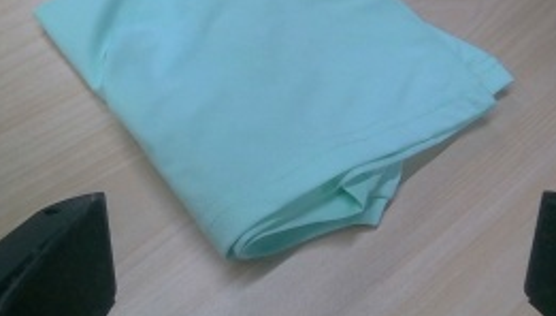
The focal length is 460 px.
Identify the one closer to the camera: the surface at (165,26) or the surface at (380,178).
The surface at (380,178).
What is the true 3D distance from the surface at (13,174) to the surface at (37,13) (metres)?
Around 0.099 meters.
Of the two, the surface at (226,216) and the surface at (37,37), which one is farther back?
The surface at (37,37).
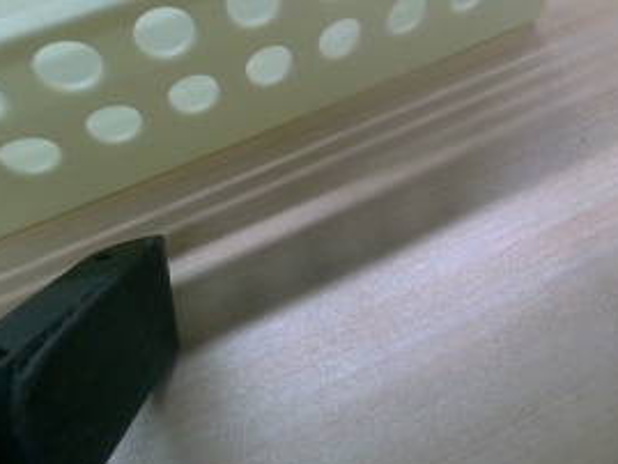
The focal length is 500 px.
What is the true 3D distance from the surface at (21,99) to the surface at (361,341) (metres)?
Around 0.070 meters.
